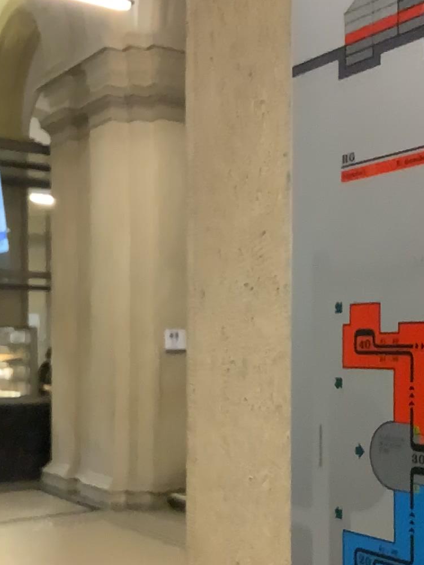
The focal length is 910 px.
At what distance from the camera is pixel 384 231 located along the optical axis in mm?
728

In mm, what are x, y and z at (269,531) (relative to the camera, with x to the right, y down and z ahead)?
(56, 240, 860)

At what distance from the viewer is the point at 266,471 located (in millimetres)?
868

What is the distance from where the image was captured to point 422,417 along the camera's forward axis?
681 mm

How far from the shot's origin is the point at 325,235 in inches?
31.1

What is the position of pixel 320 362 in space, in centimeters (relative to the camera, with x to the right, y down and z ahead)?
(10, 7, 79)

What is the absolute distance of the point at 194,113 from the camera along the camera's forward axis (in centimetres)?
101

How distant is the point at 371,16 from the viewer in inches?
29.6

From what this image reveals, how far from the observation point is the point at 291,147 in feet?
2.77

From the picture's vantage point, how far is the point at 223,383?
926mm

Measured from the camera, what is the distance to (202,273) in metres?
0.98

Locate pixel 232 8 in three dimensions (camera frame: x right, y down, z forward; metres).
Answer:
(0.02, -0.28, 0.94)
